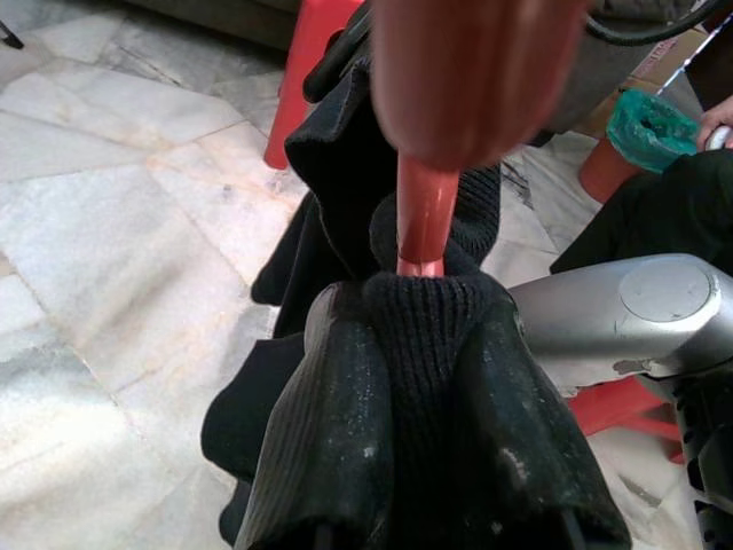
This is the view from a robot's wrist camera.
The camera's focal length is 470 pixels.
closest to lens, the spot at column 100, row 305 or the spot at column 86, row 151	spot at column 100, row 305
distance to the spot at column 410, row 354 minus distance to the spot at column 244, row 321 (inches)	-33.2
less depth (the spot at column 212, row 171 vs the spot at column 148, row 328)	spot at column 148, row 328
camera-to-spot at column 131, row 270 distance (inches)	35.5
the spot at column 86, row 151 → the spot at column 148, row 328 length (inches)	18.6
